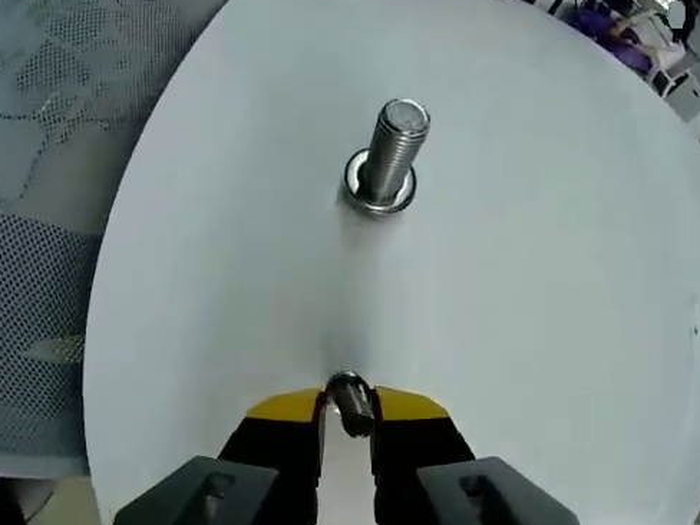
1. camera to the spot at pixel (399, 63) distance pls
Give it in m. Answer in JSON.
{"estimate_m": 0.193}
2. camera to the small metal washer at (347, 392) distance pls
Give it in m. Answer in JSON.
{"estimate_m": 0.119}
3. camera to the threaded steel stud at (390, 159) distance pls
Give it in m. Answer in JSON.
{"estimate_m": 0.118}
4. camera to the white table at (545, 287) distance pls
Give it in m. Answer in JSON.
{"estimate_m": 0.161}
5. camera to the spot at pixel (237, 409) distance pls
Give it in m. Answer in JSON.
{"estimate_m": 0.130}
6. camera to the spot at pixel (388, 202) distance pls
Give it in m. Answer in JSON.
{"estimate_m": 0.145}
